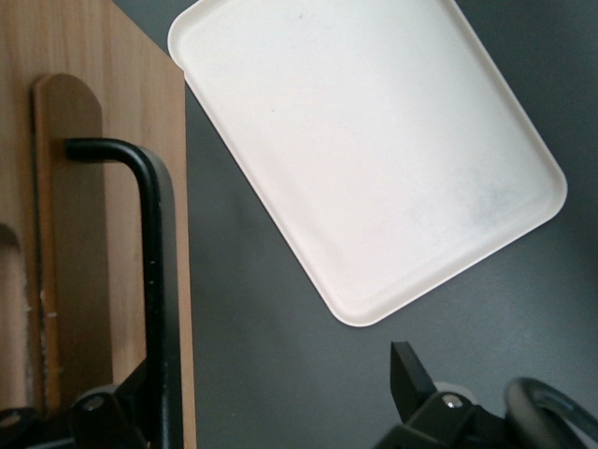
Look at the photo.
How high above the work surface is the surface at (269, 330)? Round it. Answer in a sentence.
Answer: The surface at (269, 330) is 0cm above the work surface.
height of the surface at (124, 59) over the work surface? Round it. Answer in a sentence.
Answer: Relative to the work surface, the height of the surface at (124, 59) is 21cm.
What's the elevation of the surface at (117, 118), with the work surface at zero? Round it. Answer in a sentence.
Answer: Measured up from the work surface, the surface at (117, 118) is at 23cm.
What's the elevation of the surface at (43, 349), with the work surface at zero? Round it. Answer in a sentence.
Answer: Relative to the work surface, the height of the surface at (43, 349) is 28cm.
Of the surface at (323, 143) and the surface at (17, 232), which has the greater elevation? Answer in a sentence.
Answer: The one that's higher is the surface at (17, 232).
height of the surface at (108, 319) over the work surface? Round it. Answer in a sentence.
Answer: The surface at (108, 319) is 25cm above the work surface.
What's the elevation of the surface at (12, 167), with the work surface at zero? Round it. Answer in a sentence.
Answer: Relative to the work surface, the height of the surface at (12, 167) is 28cm.
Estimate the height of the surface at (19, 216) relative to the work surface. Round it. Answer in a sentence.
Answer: The surface at (19, 216) is 28cm above the work surface.
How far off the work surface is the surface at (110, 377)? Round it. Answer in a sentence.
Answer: The surface at (110, 377) is 25cm above the work surface.
